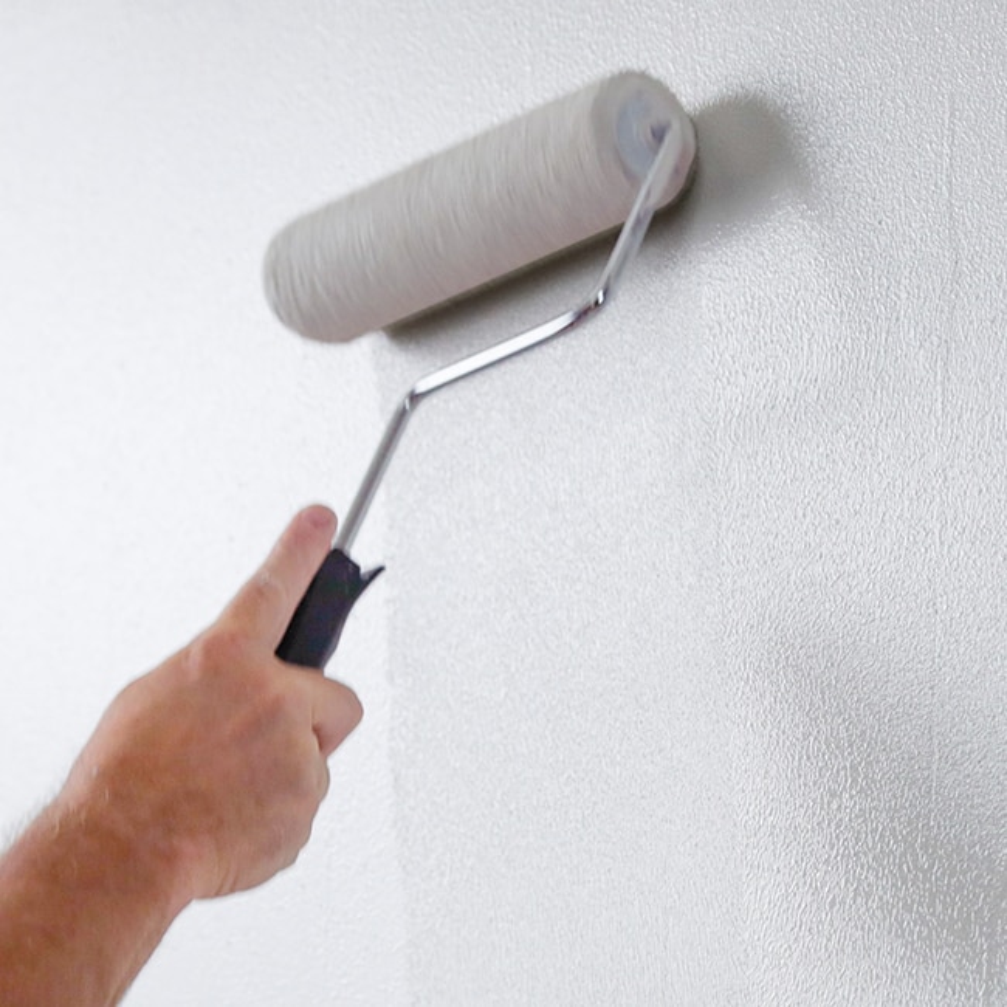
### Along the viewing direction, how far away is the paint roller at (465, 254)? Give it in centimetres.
119.3 centimetres

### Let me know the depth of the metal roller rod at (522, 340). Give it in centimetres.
115.8 centimetres

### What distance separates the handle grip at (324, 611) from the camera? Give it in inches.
43.3 inches

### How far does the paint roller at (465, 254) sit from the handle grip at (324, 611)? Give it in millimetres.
203 millimetres

